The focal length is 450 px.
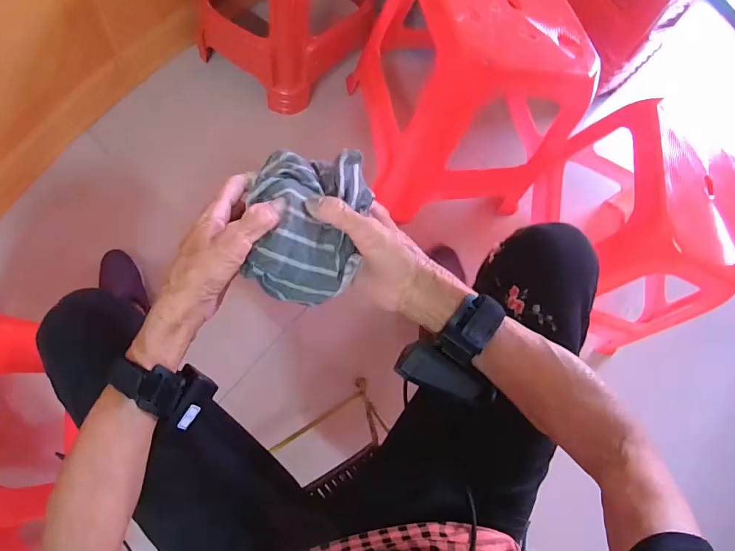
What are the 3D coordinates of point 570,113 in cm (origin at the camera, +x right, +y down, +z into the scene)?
(33.2, -26.6, 65.4)

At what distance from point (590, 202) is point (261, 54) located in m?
0.822

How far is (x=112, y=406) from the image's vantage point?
27.5 cm

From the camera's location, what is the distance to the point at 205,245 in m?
0.319

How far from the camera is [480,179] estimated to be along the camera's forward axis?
0.817 metres

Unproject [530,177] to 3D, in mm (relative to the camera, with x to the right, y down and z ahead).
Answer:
(321, -195, 839)

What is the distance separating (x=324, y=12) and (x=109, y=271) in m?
0.712

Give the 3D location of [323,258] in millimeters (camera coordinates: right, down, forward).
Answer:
(-34, -13, 351)

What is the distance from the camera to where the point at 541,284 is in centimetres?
41.5

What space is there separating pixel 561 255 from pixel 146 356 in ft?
1.231

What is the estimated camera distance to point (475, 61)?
560 mm

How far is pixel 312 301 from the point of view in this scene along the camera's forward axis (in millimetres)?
367

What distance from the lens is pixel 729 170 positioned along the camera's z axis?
1.880 feet

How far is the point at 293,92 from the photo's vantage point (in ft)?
2.968

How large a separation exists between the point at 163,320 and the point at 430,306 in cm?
20.6

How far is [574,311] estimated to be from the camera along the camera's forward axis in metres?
0.392
